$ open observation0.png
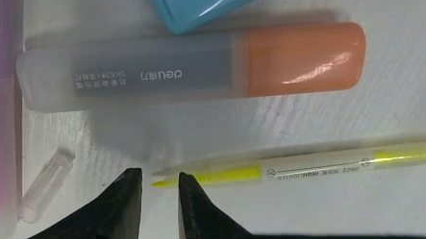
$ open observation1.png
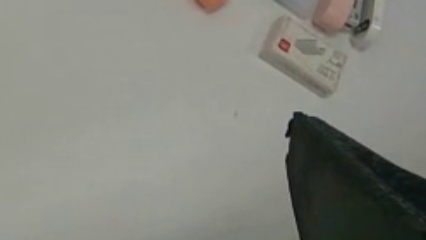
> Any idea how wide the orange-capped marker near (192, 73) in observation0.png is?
Best guess: 2.2 cm.
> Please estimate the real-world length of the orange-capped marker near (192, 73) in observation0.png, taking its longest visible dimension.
I'd put the orange-capped marker near (192, 73) in observation0.png at 11.7 cm.
